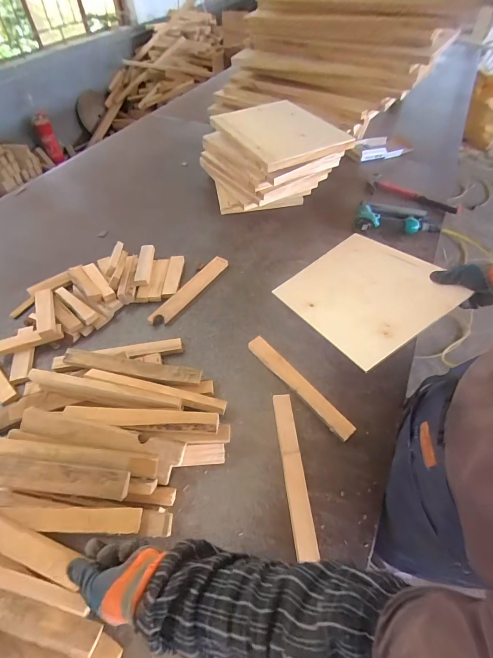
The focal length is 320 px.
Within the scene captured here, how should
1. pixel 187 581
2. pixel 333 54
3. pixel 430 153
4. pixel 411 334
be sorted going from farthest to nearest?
pixel 430 153 > pixel 333 54 > pixel 411 334 > pixel 187 581

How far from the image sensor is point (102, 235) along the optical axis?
1060 millimetres

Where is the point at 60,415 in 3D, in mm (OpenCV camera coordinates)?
(-336, 156, 587)

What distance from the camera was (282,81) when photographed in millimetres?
1397

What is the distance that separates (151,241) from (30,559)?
84.0 cm

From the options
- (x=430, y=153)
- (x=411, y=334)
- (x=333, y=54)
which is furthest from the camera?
(x=430, y=153)

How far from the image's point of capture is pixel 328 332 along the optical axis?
69.1cm

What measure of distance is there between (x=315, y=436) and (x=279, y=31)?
1.558 m

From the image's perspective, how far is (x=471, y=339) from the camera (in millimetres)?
1677

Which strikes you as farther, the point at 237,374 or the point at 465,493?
the point at 237,374

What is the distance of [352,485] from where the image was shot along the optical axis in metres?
0.594

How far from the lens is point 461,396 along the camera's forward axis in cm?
39.3

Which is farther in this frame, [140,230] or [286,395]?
[140,230]

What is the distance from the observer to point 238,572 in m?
0.362

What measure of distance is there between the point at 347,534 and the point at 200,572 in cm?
29.5

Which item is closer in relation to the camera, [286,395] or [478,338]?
[286,395]

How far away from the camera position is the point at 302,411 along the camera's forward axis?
0.669m

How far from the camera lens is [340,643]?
0.260 metres

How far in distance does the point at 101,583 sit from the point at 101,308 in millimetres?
588

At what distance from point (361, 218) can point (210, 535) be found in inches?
36.48

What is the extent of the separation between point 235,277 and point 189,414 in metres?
0.444

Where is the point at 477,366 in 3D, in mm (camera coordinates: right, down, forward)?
(282, 45, 396)

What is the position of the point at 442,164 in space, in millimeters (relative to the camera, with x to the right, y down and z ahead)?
(961, -805, 1594)
